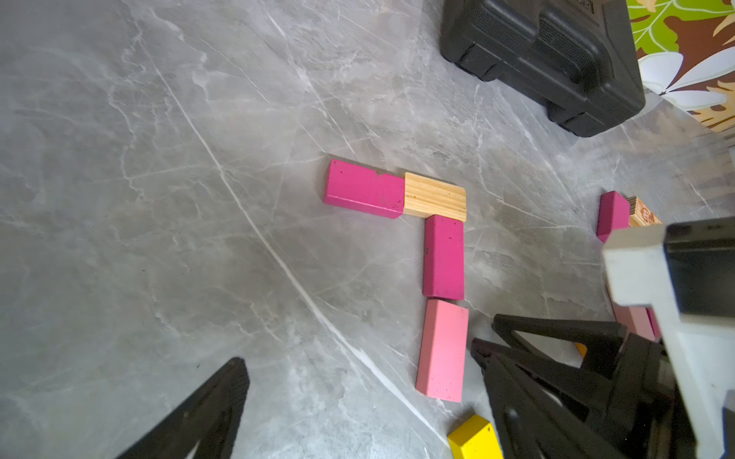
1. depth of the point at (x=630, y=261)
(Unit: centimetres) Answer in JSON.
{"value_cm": 11.4}
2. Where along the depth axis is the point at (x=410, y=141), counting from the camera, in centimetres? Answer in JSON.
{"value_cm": 23.4}
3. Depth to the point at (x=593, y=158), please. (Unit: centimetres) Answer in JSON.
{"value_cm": 33.6}
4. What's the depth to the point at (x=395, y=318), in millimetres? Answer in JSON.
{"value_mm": 192}
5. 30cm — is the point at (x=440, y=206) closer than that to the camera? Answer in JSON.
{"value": true}
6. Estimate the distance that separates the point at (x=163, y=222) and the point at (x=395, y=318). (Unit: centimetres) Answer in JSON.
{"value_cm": 16.2}
